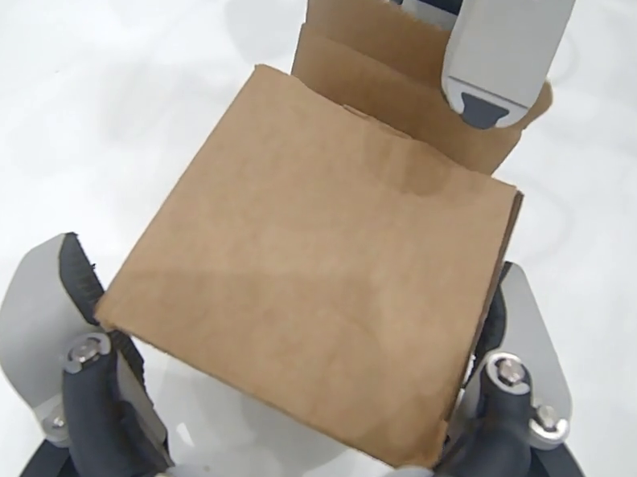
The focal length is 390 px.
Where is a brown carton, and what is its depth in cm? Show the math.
Pixel: (321, 261)
Opposite edges: (259, 399), (439, 32)
Size in the image = √((439 − 259)² + (399 − 32)²) = 409 px
Real size ≈ 9.6 cm
Depth = focal length × real size / size in the image = 390 × 9.6 / 409 = 9.2 cm
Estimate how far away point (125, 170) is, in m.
0.180
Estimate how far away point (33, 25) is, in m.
0.202
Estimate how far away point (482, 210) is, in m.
0.101
